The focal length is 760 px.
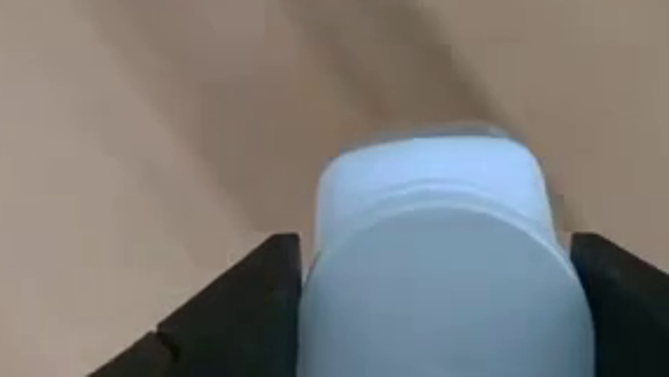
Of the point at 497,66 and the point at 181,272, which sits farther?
the point at 181,272

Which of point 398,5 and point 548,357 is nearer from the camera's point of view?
point 548,357

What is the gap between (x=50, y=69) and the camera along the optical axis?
225 mm

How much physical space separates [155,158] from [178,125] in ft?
0.040

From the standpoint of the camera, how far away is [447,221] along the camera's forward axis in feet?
0.307

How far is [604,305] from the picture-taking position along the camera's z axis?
0.091 meters

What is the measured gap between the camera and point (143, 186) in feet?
0.760

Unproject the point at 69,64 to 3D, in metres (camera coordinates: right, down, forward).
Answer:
(-0.077, -0.036, 0.224)

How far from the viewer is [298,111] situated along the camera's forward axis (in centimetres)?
22.4

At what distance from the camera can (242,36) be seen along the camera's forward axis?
0.722ft

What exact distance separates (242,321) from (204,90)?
154mm

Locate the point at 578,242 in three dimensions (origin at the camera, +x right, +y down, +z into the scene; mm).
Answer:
(33, 7, 102)

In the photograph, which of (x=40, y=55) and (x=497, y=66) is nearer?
(x=497, y=66)

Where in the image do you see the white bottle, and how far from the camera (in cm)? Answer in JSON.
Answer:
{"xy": [436, 321], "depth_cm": 9.5}

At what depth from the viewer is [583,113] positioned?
0.583 ft

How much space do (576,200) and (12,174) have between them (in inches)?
6.40

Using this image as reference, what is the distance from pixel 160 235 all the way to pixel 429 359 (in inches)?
6.05

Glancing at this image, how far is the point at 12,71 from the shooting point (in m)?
0.225
